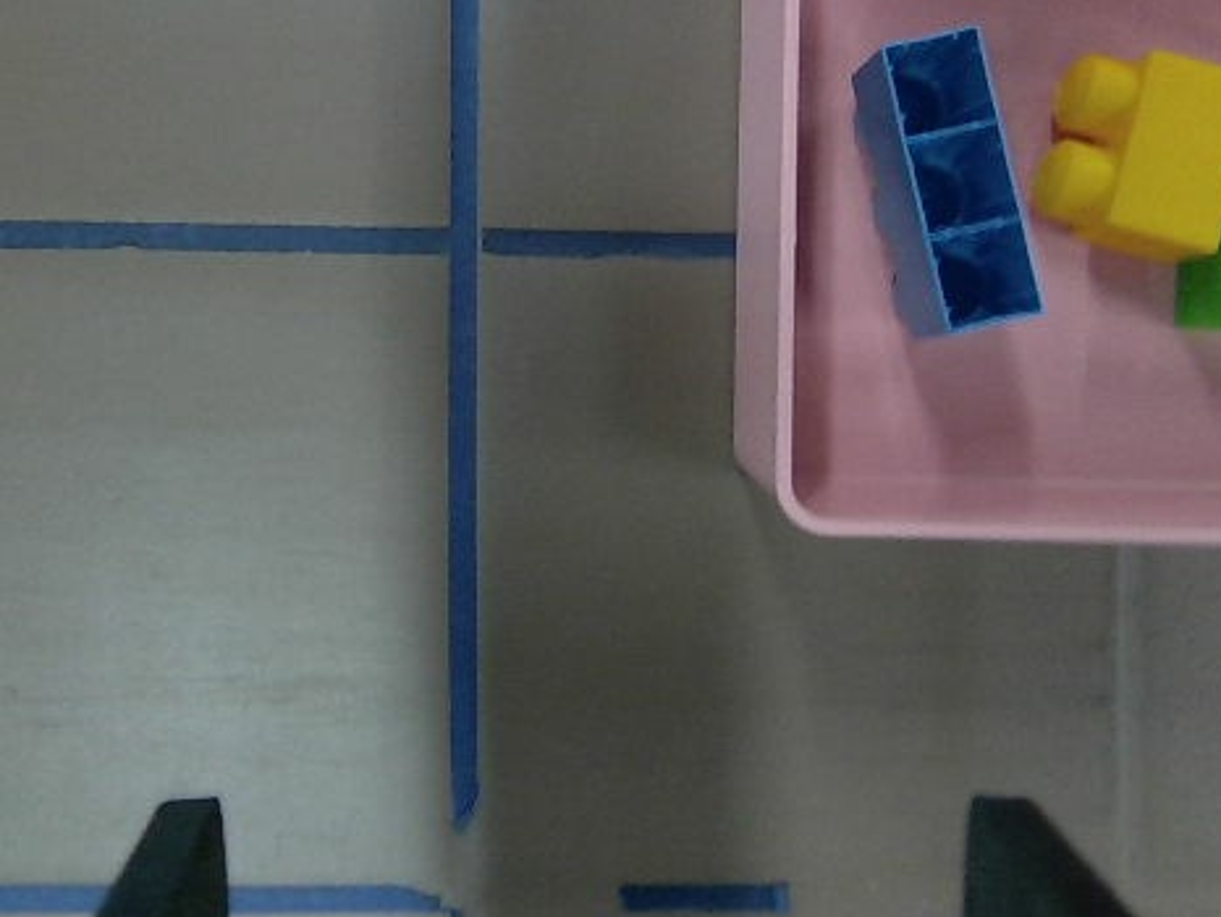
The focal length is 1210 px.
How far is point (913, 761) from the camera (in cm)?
43.8
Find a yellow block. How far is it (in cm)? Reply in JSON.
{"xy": [1141, 166], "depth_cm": 40.5}
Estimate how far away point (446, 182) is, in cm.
43.8
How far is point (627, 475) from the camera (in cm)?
43.7
